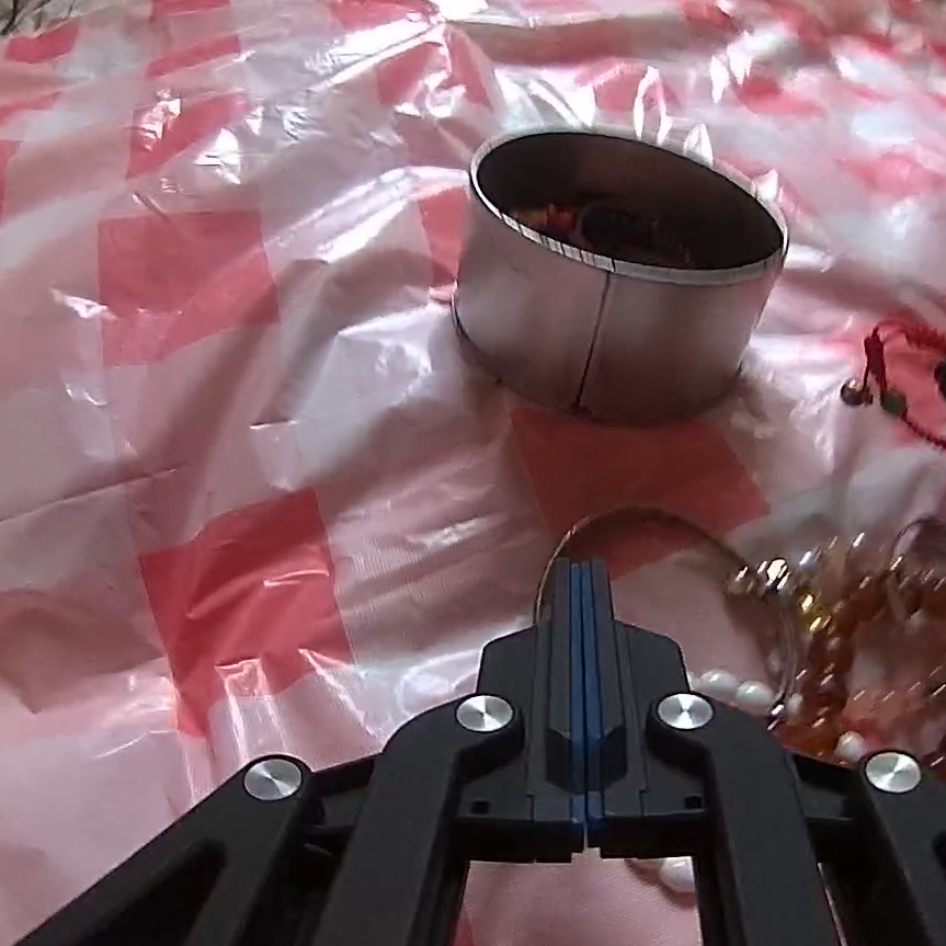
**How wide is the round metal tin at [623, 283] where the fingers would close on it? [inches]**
It's about 3.4 in across.

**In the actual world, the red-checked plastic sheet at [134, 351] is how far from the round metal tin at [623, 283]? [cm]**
~13.7 cm

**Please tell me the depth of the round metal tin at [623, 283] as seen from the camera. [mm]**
I'd estimate 164 mm.

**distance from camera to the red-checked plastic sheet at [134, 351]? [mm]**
Depth: 163 mm.

